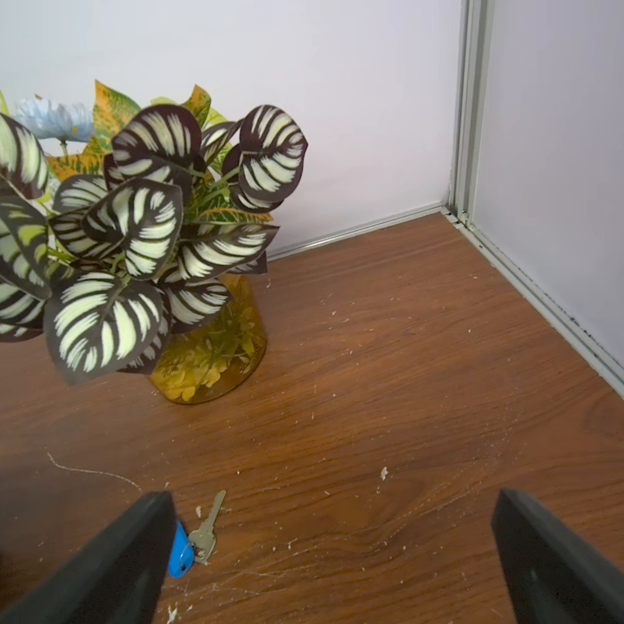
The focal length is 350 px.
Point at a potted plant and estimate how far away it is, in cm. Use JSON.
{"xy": [101, 248], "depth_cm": 20.6}
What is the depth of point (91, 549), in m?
0.068
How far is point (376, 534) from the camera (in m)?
0.274
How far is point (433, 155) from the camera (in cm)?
56.2
